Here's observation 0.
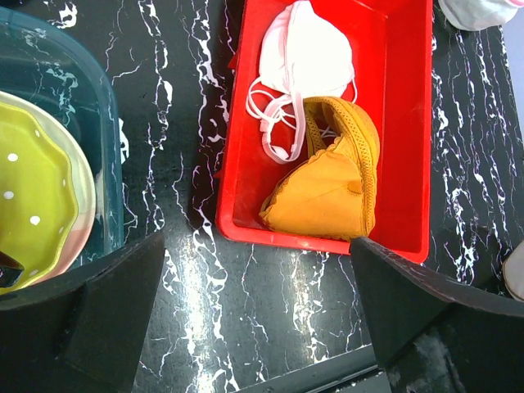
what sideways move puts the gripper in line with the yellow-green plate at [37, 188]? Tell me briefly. Approximately 20.6 centimeters left.
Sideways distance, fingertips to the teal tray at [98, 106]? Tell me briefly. Approximately 14.1 centimeters left.
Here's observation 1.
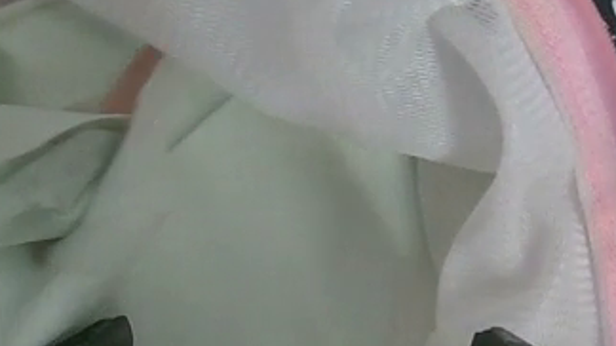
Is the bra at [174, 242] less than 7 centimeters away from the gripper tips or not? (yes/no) yes
